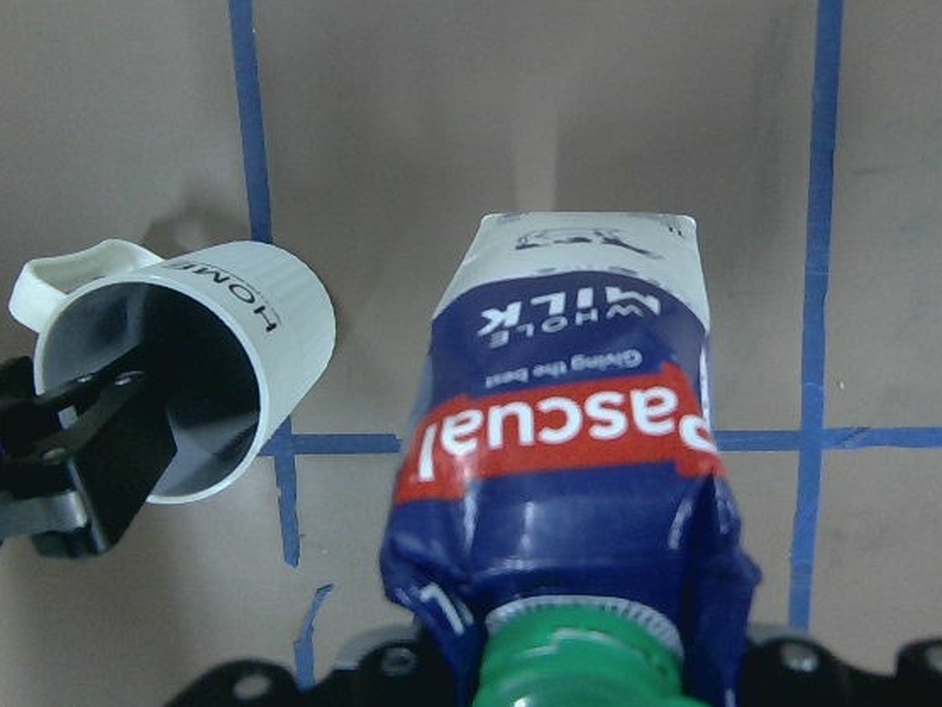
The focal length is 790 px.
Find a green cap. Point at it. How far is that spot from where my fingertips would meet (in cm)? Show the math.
Where the fingertips would meet: at (554, 587), depth ~ 16.0 cm
Green cap: at (558, 658), depth ~ 10.9 cm
Forward = object depth - fingertip depth = 10.9 - 16.0 = -5.1 cm
Right of the fingertips ~ -0.3 cm
Down from the fingertips ~ -0.8 cm
Straight-line distance = sqrt(forward**2 + right**2 + down**2) = sqrt((-5.1)**2 + (-0.3)**2 + (-0.8)**2) = 5.2 cm
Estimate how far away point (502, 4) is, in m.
0.324
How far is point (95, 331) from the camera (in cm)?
29.2
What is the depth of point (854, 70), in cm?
32.1
